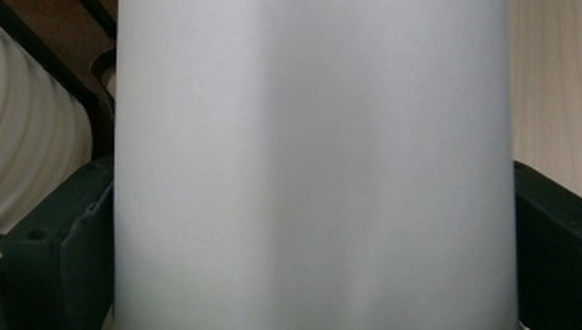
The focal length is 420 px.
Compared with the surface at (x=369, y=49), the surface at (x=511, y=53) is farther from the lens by 14.0 cm.
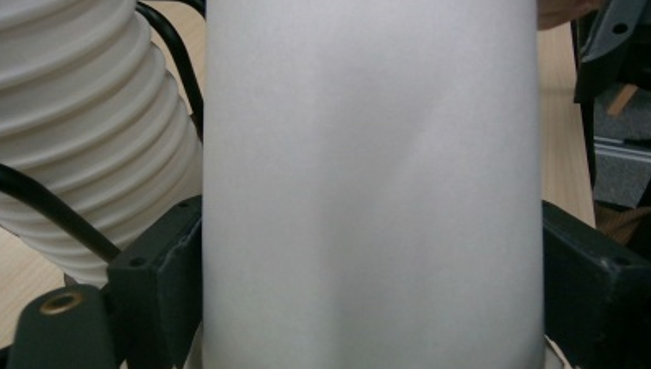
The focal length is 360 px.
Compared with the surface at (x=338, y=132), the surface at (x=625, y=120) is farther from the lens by 108.5 cm.
